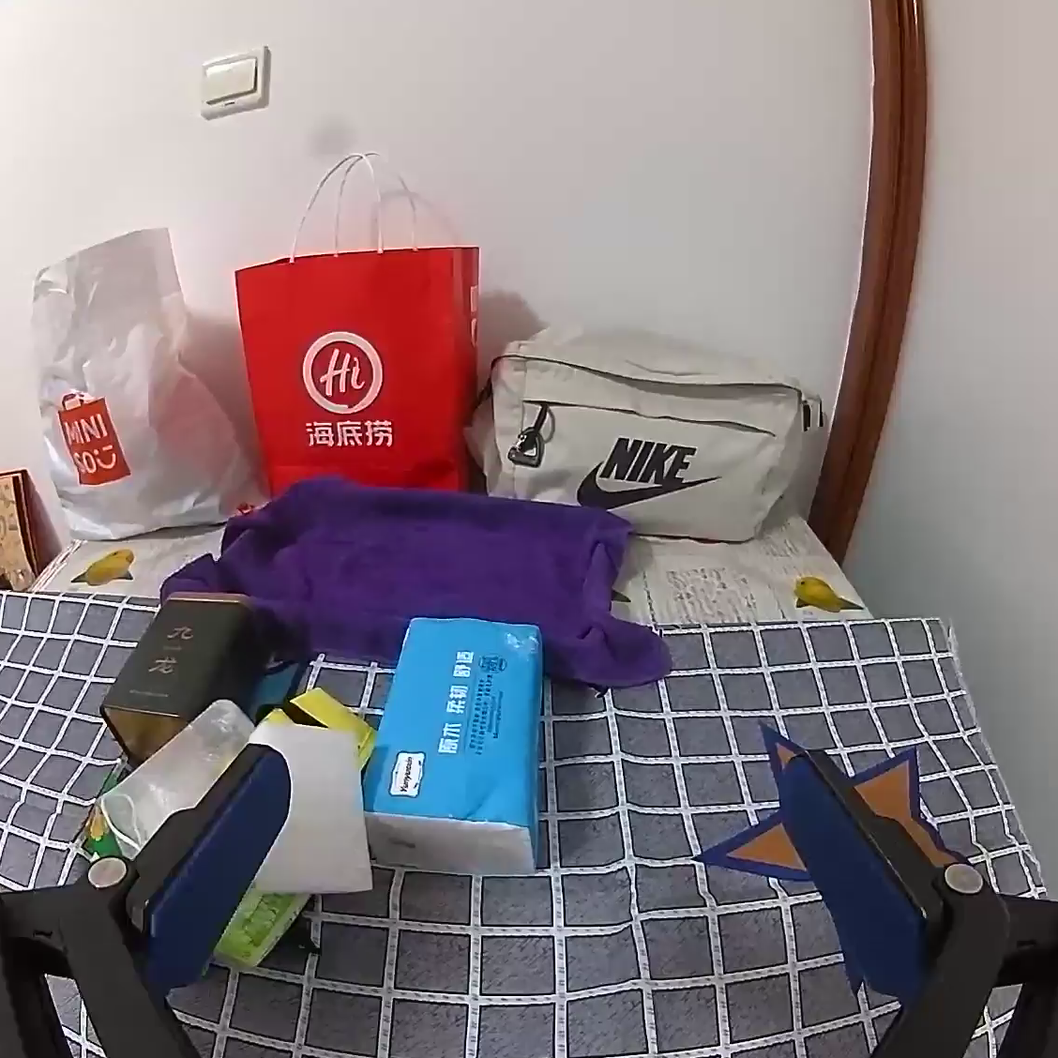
Input: Which way in the image should the blue plastic-wrapped tissue pack be dragged so it ends up nearer the pale pouch, left or right?
Output: Right
Input: Would moving the blue plastic-wrapped tissue pack a bit to the left, as the camera sees it, bring it sideways closer to the pale pouch?
Output: No
